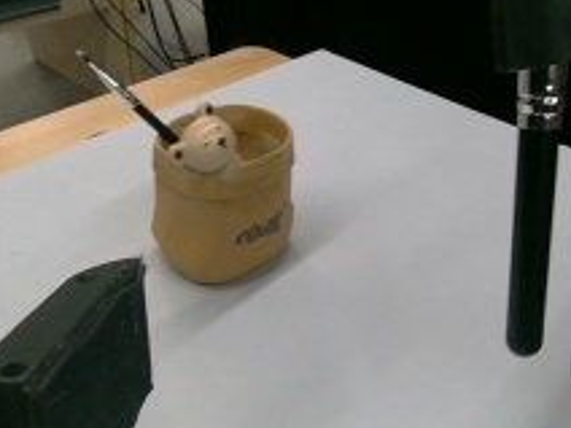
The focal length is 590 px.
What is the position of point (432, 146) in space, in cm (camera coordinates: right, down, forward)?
(11.9, -5.4, 47.6)

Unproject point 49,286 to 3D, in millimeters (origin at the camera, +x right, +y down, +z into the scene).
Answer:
(-136, 42, 338)

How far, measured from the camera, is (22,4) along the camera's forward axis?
1.446 m

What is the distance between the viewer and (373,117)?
1.693ft

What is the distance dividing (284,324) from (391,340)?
59 millimetres

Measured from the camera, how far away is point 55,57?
6.430 ft

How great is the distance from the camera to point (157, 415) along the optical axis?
27.0cm

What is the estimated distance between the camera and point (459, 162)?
45.7cm

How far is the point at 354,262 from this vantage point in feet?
1.185

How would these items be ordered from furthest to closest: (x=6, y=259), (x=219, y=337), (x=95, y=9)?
(x=95, y=9) > (x=6, y=259) > (x=219, y=337)

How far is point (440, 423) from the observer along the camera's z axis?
10.58 inches

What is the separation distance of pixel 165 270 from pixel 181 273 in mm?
16

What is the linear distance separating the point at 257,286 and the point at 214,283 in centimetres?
2.5

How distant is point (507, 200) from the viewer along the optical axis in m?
0.418

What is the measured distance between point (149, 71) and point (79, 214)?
4.779 feet

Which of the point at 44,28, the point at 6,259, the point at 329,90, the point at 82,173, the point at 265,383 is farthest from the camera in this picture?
the point at 44,28

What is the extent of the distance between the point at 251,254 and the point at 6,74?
1.936 m

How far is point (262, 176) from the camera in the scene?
313mm

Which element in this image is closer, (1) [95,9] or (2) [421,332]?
(2) [421,332]

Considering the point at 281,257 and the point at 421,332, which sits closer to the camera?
the point at 421,332

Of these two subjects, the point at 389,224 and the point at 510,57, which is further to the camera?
the point at 389,224

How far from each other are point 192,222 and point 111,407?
0.786ft

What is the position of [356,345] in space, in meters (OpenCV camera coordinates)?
(0.038, 0.070, 0.307)
